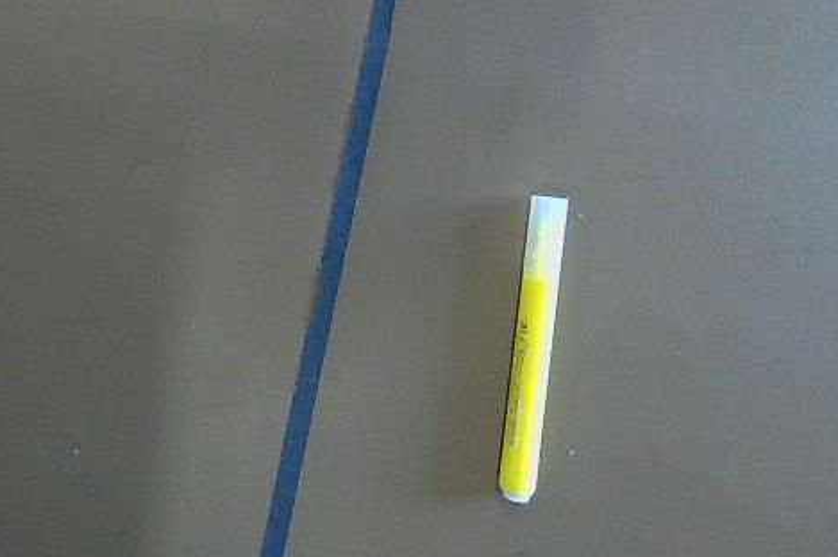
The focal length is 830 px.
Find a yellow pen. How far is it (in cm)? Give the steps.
Pixel: (549, 211)
Edge pixels: (515, 500), (549, 197)
Apparent size = √((549 − 515)² + (500 − 197)²) = 305 px
Physical size ≈ 13.3 cm
Depth = focal length × physical size / apparent size = 830 × 13.3 / 305 = 36.2 cm
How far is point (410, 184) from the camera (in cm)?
36.0
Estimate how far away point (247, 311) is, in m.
0.360
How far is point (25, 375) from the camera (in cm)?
35.9
